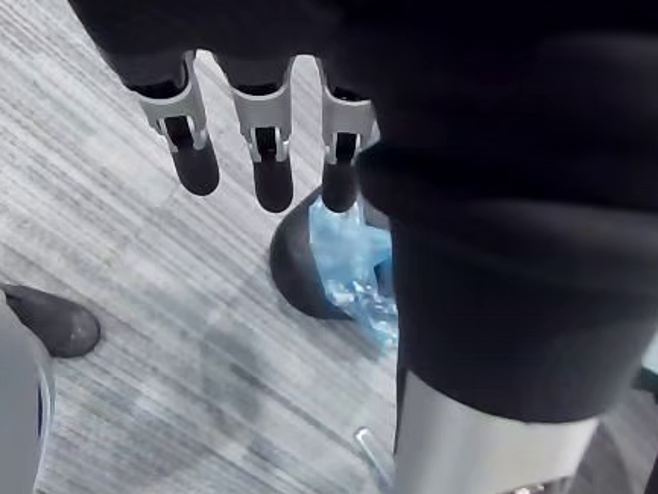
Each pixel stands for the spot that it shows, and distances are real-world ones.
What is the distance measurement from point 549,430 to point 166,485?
0.59 m

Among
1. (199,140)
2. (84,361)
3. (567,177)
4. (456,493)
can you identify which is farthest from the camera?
(84,361)

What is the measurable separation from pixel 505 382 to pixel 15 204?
0.59m

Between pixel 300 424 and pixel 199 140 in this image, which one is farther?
pixel 300 424

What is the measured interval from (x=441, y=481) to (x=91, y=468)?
22.24 inches

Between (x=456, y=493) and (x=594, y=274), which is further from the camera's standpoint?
(x=456, y=493)

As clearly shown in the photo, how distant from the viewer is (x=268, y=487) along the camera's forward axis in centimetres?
60.2

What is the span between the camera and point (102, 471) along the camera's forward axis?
53.0 cm

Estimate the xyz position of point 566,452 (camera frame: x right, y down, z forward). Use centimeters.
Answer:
(4.3, 3.7, 7.8)

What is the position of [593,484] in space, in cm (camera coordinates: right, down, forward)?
(51.6, 46.3, 84.2)

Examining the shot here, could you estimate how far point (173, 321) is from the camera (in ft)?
1.90

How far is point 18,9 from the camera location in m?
0.55

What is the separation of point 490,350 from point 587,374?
16 mm

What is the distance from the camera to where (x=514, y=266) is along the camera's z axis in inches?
2.34

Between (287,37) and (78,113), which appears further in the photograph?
(78,113)

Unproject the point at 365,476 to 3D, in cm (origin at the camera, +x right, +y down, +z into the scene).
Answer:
(5.4, 33.9, 65.9)

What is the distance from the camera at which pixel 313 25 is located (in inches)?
2.51

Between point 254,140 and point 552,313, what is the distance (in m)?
0.12

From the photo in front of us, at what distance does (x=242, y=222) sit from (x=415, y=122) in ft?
1.90

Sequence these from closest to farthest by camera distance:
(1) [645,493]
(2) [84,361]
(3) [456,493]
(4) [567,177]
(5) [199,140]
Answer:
(4) [567,177]
(3) [456,493]
(5) [199,140]
(2) [84,361]
(1) [645,493]

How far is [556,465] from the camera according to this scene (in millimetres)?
80

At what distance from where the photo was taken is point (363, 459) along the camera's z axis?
0.66 meters

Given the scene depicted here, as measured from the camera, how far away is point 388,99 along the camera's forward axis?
0.06m
